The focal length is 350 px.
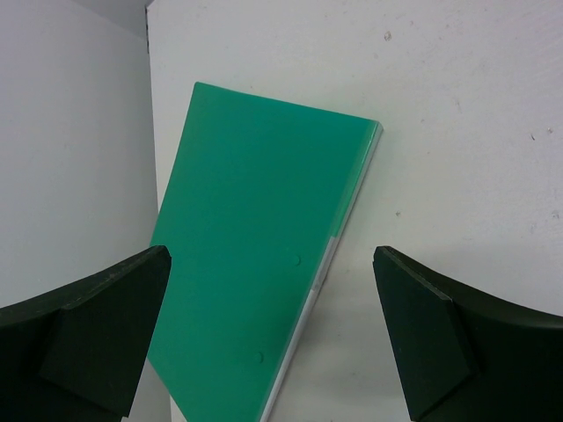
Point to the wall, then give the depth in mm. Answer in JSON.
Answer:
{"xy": [70, 132], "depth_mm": 456}

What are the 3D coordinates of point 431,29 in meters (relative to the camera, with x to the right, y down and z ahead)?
(0.098, -0.124, 0.226)

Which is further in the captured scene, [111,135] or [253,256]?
[111,135]

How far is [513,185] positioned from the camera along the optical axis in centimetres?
19.0

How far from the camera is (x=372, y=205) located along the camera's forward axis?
0.792 ft

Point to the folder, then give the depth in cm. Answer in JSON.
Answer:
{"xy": [255, 255], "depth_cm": 28.6}

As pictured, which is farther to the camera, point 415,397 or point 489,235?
point 489,235

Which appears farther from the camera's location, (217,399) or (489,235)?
(217,399)

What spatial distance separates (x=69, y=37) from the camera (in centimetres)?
48.8

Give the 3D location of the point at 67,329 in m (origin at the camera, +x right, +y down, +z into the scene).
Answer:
(-0.051, 0.027, 0.081)

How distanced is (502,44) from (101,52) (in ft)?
1.774

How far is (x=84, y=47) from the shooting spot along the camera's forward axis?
50.2cm

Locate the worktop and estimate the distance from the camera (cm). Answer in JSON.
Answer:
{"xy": [457, 132], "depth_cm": 21.0}

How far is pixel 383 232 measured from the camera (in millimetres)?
235

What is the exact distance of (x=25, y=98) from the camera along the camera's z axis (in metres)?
0.424

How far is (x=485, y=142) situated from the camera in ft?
0.657

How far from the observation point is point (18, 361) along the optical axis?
66mm

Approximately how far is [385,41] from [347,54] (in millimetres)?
31

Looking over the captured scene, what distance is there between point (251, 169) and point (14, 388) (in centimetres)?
24.6

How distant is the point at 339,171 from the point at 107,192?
0.369 m
